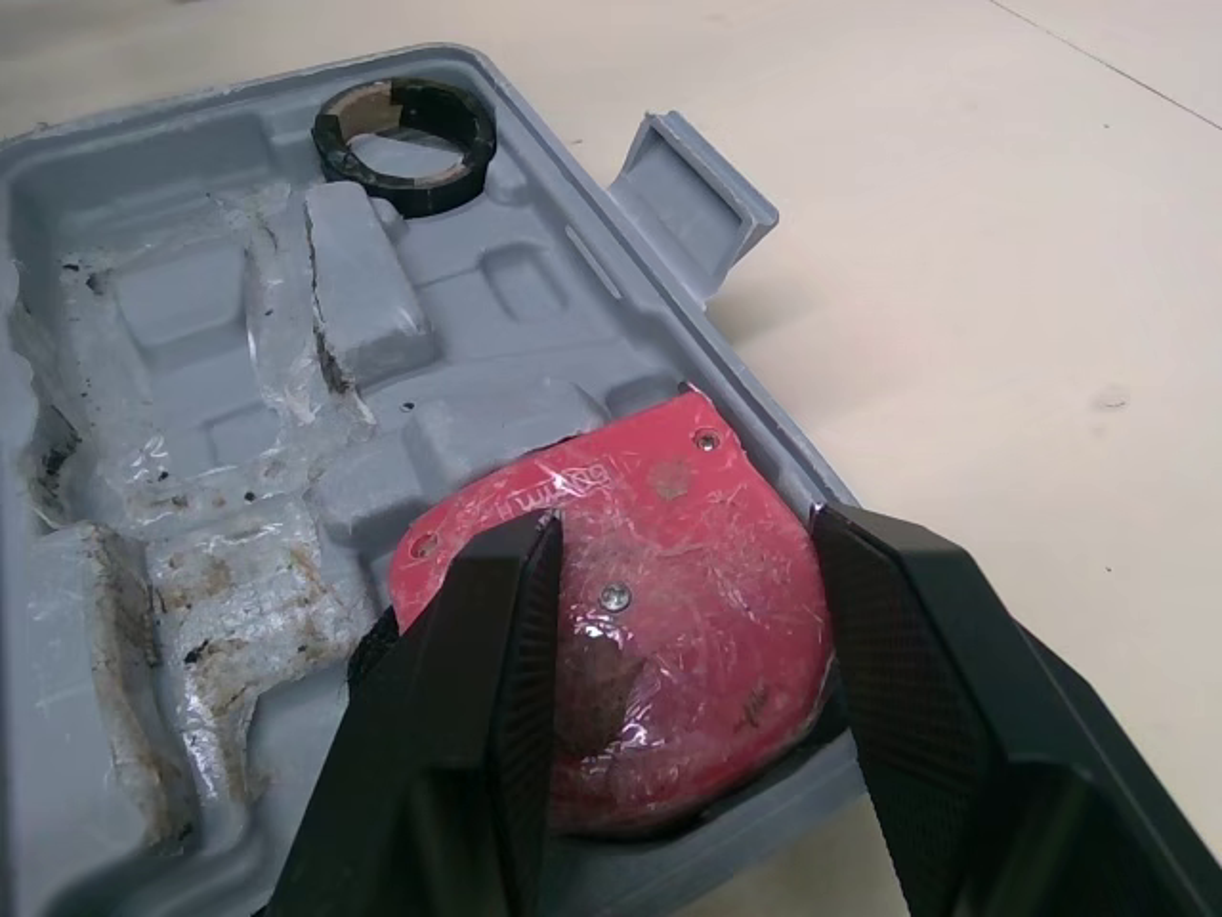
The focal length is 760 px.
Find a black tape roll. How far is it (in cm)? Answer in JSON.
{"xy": [403, 186], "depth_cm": 17.3}
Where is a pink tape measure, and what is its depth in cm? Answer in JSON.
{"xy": [631, 575], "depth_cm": 10.5}
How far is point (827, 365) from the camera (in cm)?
16.3
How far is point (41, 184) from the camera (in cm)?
17.3
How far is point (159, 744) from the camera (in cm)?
10.0
